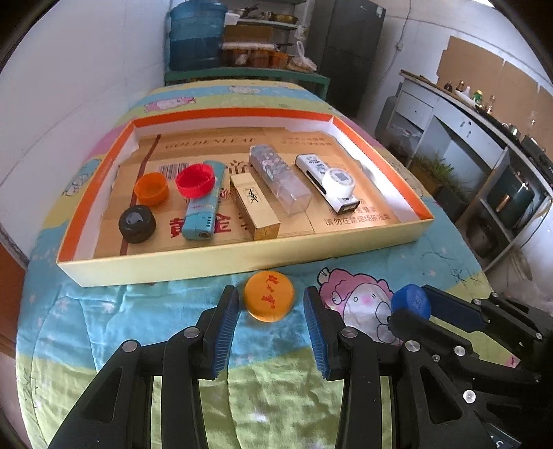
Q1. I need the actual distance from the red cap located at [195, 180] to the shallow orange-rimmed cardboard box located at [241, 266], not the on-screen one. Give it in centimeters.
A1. Best guess: 8.0 cm.

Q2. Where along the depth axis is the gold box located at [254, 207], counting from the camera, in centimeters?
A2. It's 14.9 cm away.

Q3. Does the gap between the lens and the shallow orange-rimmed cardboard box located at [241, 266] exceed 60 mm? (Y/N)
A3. Y

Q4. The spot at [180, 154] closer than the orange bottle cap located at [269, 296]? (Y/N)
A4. N

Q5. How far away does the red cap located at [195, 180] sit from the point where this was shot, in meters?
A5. 0.156 m.

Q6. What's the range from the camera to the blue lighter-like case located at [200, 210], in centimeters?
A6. That's 14.7 cm.

